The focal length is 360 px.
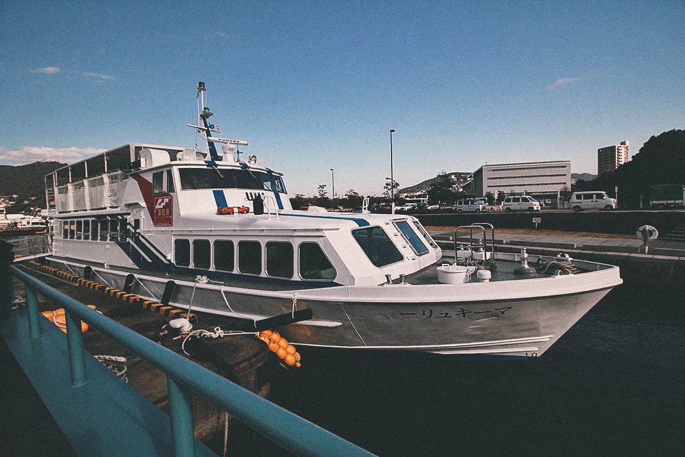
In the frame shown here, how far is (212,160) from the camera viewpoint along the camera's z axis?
985 cm

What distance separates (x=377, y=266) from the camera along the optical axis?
703 centimetres

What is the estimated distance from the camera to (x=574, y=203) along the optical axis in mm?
34656

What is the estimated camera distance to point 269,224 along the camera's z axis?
7.40 metres

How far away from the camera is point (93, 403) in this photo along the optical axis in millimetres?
2545

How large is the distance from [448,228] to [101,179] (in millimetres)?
23746

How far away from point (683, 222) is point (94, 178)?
2742cm

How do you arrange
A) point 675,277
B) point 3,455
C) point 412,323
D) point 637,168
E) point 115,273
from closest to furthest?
1. point 3,455
2. point 412,323
3. point 115,273
4. point 675,277
5. point 637,168

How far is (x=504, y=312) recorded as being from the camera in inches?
235

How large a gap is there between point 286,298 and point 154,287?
4.25m

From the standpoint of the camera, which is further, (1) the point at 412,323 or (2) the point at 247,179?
(2) the point at 247,179

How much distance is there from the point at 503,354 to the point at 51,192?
19.6 metres

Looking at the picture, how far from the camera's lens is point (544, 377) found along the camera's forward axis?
732 cm

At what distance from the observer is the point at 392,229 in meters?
7.78

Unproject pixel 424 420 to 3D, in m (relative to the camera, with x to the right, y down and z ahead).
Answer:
(1.41, 3.29, 6.11)

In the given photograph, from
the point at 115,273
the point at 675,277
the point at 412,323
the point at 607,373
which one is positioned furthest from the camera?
the point at 675,277

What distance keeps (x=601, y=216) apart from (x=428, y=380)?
66.7 ft

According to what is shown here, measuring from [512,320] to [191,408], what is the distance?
580cm

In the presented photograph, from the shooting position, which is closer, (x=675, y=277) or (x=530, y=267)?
(x=530, y=267)

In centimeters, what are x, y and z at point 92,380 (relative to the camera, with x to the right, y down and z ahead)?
(-199, 121, 283)

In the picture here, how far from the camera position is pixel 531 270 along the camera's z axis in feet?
23.4

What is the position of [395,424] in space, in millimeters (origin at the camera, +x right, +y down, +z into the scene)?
(906, 3319, 6035)

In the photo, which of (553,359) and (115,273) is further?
(115,273)
